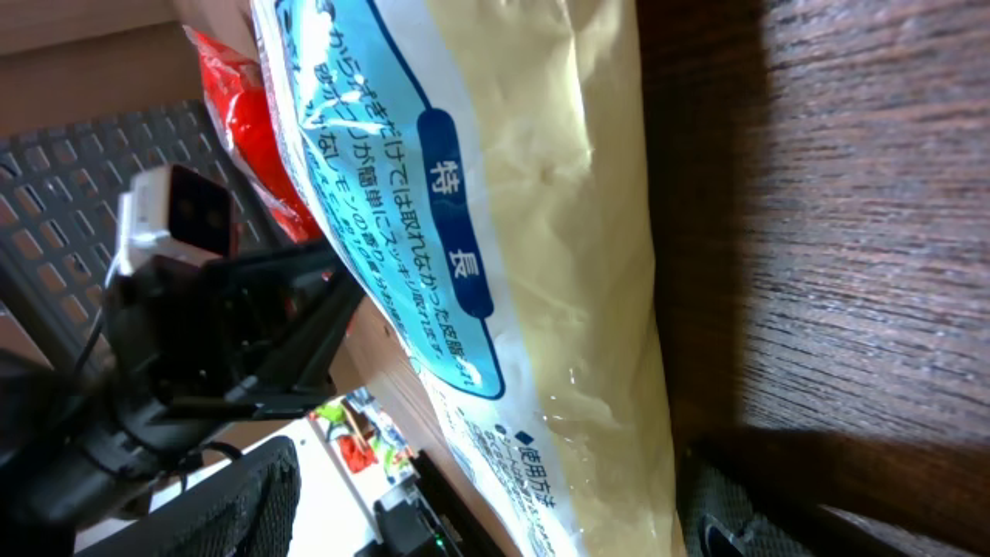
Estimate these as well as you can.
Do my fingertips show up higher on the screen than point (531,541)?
Yes.
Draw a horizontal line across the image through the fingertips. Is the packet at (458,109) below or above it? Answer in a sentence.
The packet at (458,109) appears above the fingertips in the image.
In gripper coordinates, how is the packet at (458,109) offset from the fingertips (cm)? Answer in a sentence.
To bring the fingertips to the packet at (458,109), the gripper must move 0.3 cm to the left, 6.5 cm up and 1.1 cm back.
